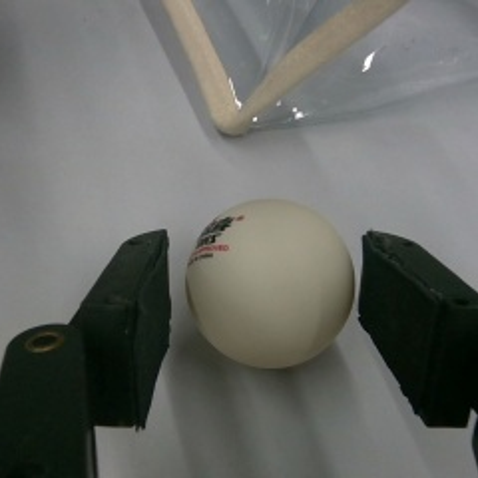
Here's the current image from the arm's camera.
The white ball measures 3.3 cm across.
The camera is separated from the white ball by 7.8 cm.
